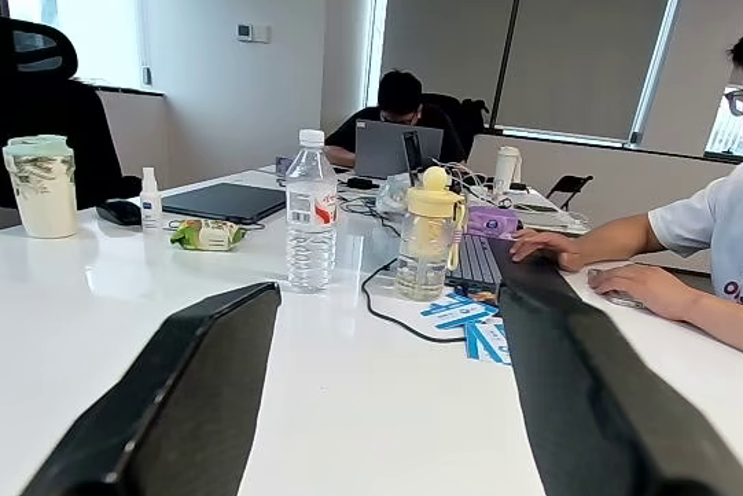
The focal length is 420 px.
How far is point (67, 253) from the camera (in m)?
0.647
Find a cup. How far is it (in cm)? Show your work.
Position in the image: (40, 162)
Endpoints: (37, 136), (43, 238)
Size in pixels = sqrt((43 - 37)^2 + (238 - 136)^2) = 102 px
True size: about 16.0 cm
Distance = focal length * true size / size in pixels = 420 * 16.0 / 102 = 65.9 cm
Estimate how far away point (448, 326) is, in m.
0.561
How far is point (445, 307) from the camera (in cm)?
61.1
